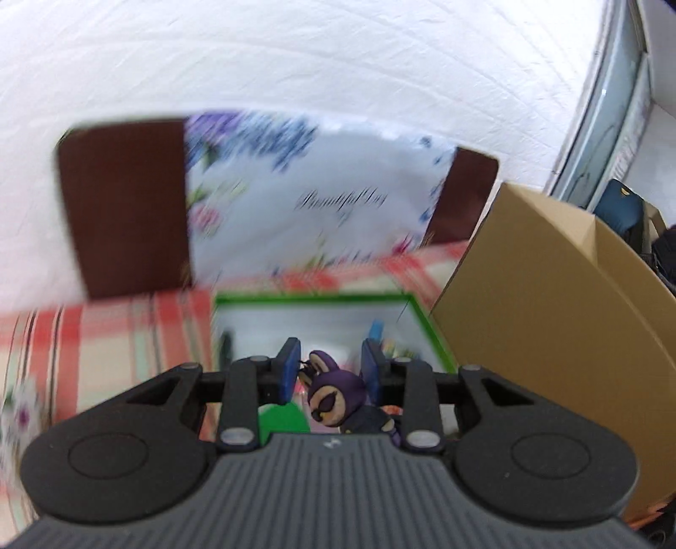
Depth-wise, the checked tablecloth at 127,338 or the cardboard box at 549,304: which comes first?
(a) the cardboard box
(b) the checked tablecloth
a
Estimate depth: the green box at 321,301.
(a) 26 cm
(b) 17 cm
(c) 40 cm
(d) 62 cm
c
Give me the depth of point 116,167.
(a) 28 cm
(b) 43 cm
a
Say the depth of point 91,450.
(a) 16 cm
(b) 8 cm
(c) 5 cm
c
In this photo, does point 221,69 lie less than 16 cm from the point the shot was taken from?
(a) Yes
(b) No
b
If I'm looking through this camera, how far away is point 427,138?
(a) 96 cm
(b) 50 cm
b
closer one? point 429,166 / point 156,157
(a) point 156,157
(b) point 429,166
a
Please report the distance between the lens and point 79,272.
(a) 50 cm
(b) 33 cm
b
